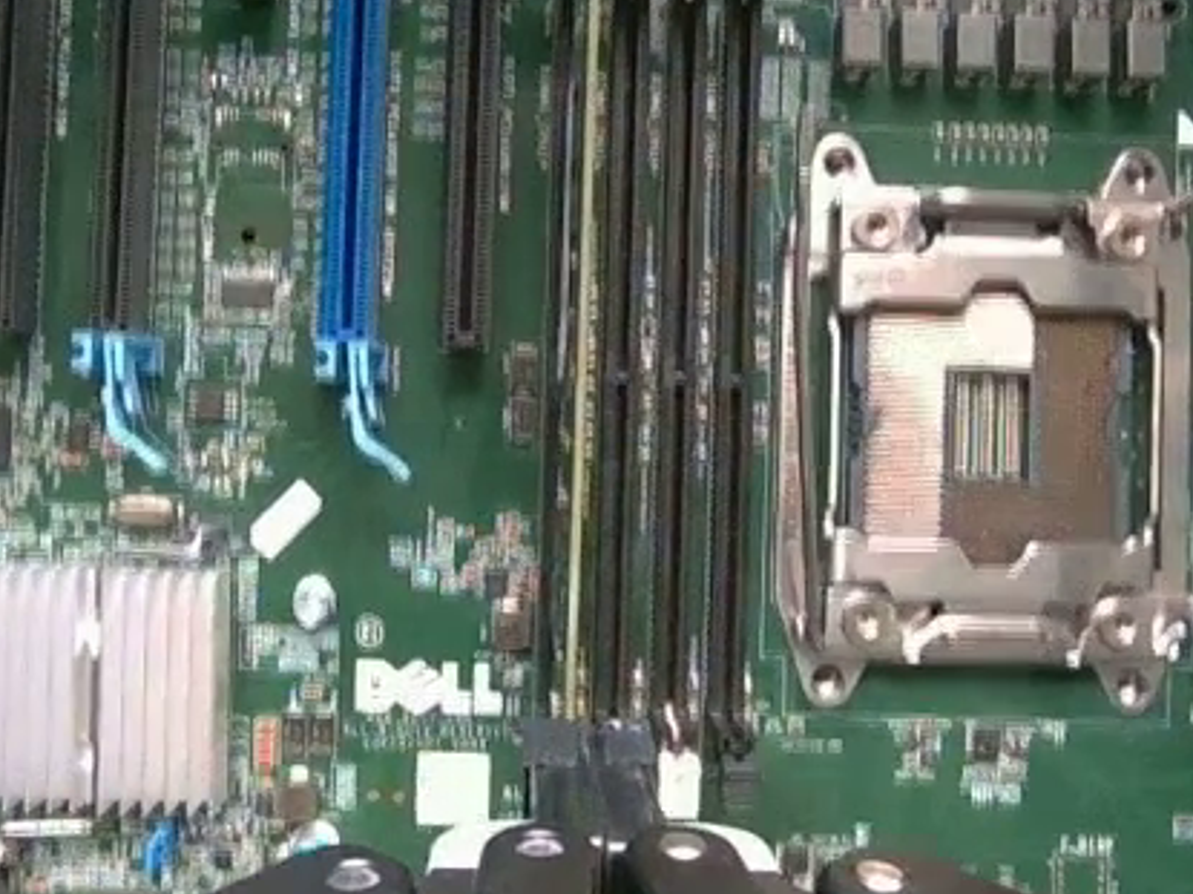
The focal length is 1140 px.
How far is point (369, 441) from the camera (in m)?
0.19
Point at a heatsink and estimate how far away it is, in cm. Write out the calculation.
Position in the image: (93, 662)
Endpoints: (93, 564), (93, 812)
Size in pixels = 812 - 564 = 248 px
True size: about 4.2 cm
Distance = focal length * true size / size in pixels = 1140 * 4.2 / 248 = 19.3 cm
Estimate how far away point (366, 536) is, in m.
0.20
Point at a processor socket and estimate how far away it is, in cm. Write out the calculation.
Position in the image: (987, 429)
Endpoints: (984, 664), (998, 193)
Size in pixels = sqrt((998 - 984)^2 + (664 - 193)^2) = 471 px
True size: about 8.5 cm
Distance = focal length * true size / size in pixels = 1140 * 8.5 / 471 = 20.6 cm
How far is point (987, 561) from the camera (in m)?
0.20
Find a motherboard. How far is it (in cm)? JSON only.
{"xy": [553, 257], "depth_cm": 20.5}
